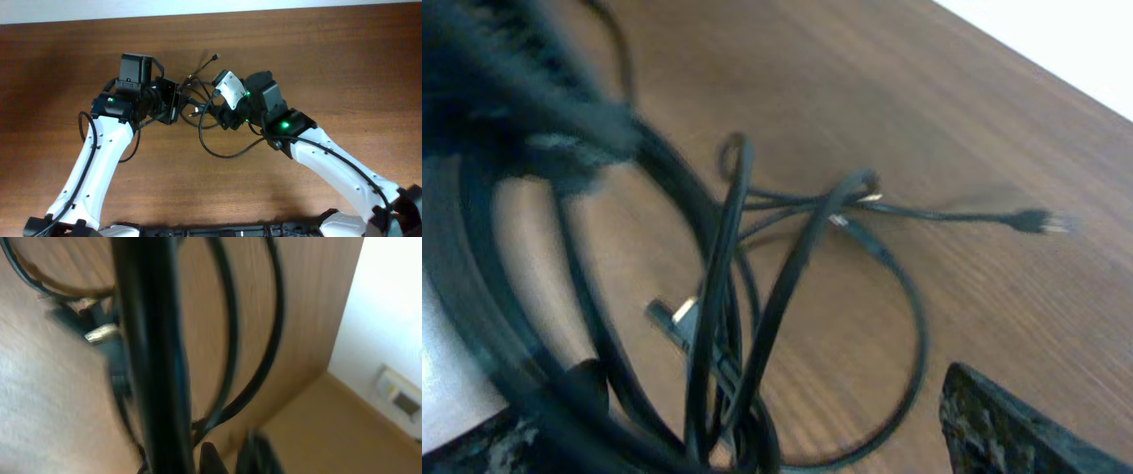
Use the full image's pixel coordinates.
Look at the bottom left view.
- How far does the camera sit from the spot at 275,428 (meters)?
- 0.967 m from the camera.
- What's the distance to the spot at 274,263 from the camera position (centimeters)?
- Its depth is about 39.5 cm.
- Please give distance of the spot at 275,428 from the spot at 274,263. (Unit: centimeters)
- About 67.5 cm.
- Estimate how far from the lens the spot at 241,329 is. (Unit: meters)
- Approximately 0.485 m.
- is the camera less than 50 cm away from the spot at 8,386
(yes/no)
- yes
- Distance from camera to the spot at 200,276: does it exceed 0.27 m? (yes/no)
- yes
